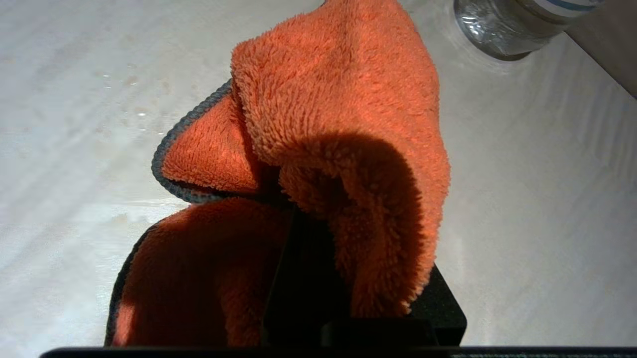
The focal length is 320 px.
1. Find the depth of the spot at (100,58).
It's about 14.5 cm away.
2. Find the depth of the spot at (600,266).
It's about 17.9 cm away.
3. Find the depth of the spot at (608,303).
It's about 17.3 cm away.
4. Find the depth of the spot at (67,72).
It's about 14.0 cm away.
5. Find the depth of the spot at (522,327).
It's about 15.7 cm away.
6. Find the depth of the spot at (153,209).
It's about 13.3 cm away.
